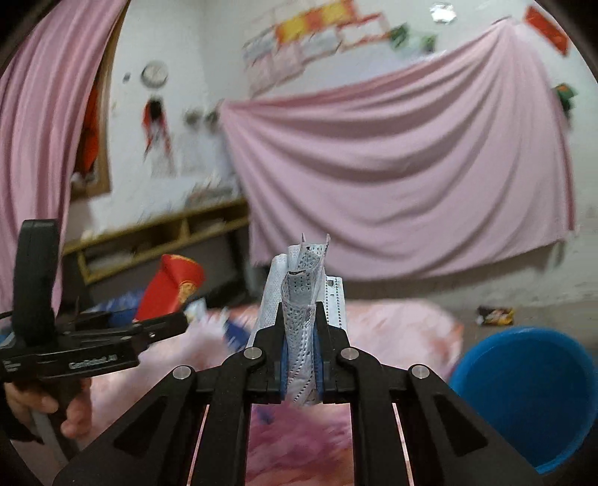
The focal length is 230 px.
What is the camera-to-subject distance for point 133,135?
986 millimetres

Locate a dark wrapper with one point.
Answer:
(495, 314)

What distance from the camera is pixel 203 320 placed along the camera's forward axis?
42.6cm

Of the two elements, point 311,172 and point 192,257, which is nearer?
point 311,172

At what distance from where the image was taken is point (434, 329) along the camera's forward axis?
0.289 meters

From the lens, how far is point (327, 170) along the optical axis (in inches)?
42.84

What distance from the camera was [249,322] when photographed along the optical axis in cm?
39.4

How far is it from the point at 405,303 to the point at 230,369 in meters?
0.339

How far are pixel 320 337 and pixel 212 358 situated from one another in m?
0.268

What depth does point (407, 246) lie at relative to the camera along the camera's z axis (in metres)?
0.962

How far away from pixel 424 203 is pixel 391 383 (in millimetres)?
1017

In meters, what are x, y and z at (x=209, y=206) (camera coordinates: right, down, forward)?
(-0.443, -0.218, 1.104)

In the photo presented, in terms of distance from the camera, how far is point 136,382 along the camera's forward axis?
22.8 centimetres

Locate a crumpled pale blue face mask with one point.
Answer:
(302, 298)

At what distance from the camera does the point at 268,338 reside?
89mm

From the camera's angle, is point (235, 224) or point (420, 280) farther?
point (235, 224)

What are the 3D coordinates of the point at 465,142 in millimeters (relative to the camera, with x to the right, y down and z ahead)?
(733, -463, 713)

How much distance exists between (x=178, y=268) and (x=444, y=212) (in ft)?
3.346

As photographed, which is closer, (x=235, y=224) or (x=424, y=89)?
(x=424, y=89)
